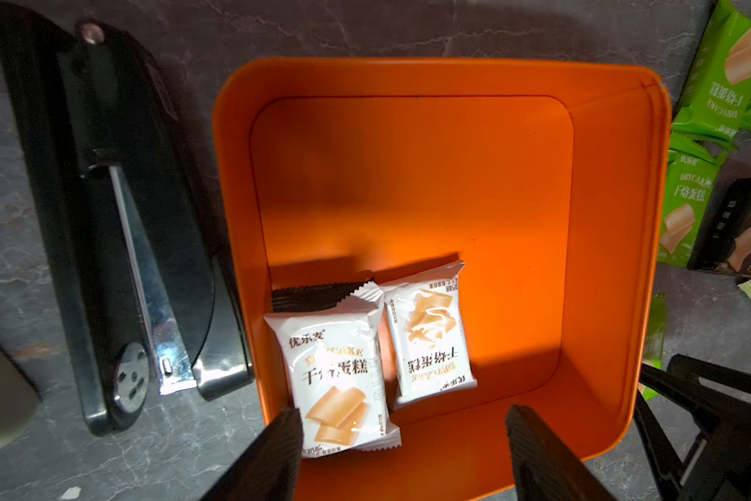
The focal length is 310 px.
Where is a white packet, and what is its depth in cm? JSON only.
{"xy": [422, 301], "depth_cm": 16.8}
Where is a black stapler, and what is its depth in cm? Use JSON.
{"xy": [138, 264], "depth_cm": 12.4}
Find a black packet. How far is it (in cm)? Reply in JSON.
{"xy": [748, 214], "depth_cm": 22.0}
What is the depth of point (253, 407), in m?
0.173
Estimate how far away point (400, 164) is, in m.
0.164
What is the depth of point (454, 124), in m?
0.167
